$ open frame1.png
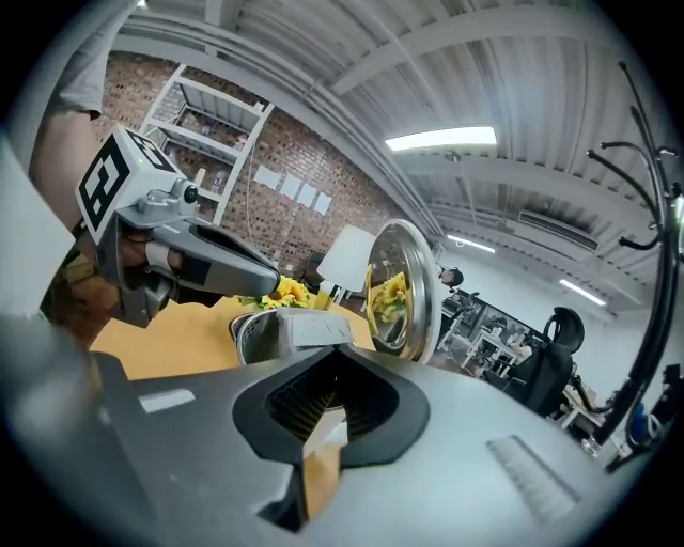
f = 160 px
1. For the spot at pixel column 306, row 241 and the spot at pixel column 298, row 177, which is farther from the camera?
spot at pixel column 306, row 241
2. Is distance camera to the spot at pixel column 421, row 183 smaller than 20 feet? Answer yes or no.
Yes.
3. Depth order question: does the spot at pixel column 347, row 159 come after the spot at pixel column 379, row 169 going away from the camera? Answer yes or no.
No.
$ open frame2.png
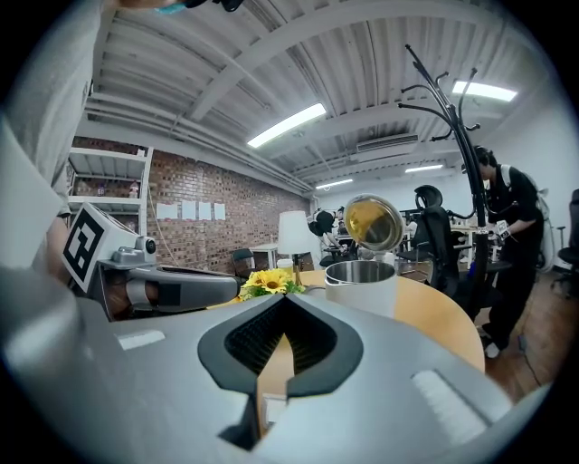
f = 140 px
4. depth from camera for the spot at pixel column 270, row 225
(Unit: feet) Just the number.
12
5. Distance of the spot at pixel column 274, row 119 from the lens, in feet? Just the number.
7
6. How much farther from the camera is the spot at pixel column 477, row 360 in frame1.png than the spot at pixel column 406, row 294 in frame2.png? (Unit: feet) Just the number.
8
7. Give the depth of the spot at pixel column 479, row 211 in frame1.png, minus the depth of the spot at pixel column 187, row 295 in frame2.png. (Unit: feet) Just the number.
8
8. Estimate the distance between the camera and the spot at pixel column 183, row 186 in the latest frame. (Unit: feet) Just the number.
6
